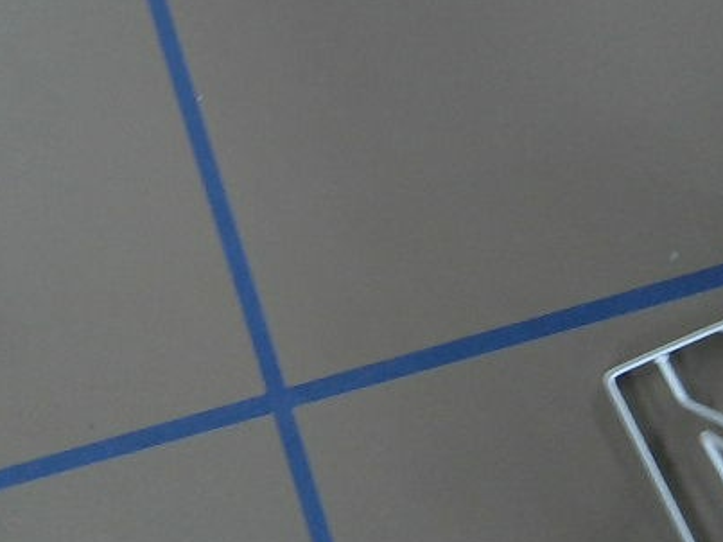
In this picture, how far from the camera is pixel (x=470, y=429) in m? Round it. Digits only. Answer: 0.40
What depth does the camera see pixel (x=277, y=6) at in m? Round it. Digits only. Answer: 0.42
Distance between pixel (x=569, y=131) and pixel (x=309, y=162) please
(in m) Round it. Digits only. Answer: 0.13
What's the distance to pixel (x=404, y=350) from the camera position in m? Round it. Digits only. Answer: 0.41
Give me the range from the camera to pixel (x=569, y=131). (in m) Round it. Digits only. Answer: 0.41
